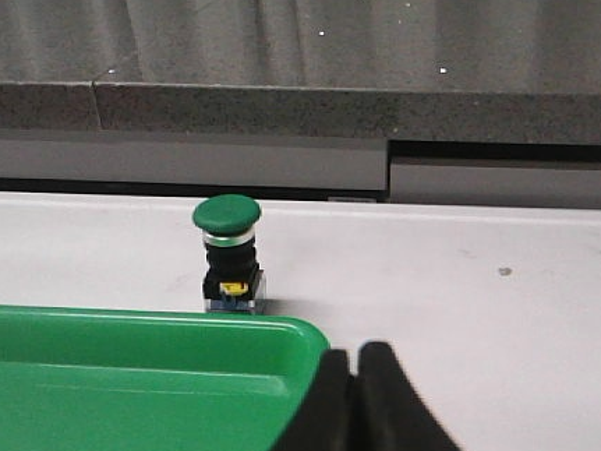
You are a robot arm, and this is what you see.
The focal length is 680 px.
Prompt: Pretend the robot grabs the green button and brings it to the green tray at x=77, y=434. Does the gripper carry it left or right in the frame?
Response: left

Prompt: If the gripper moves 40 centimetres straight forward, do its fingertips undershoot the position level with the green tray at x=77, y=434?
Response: no

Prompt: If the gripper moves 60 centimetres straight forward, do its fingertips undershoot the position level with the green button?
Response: no

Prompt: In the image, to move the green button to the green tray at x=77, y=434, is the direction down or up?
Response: down

